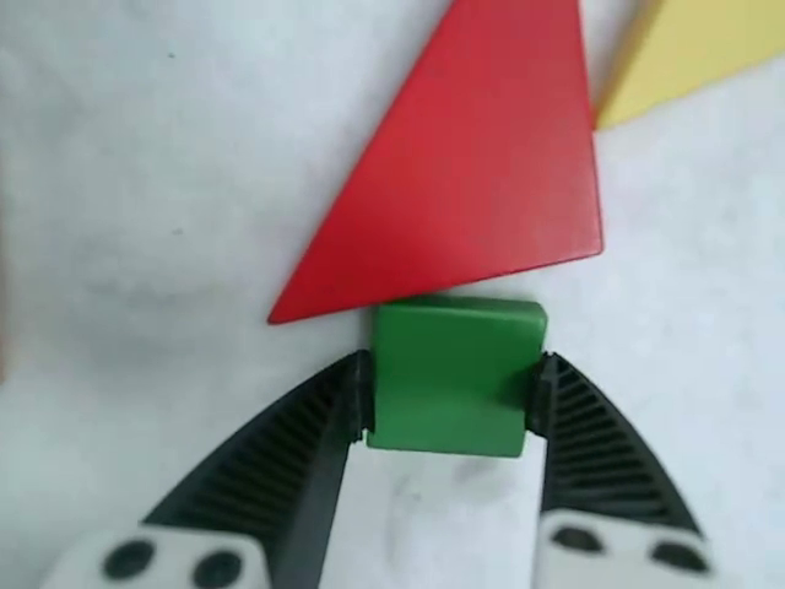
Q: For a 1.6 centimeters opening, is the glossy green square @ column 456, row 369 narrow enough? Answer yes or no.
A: no
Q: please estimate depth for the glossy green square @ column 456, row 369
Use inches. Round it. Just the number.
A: 5
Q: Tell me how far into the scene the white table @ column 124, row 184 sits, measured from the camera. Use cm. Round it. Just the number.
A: 11
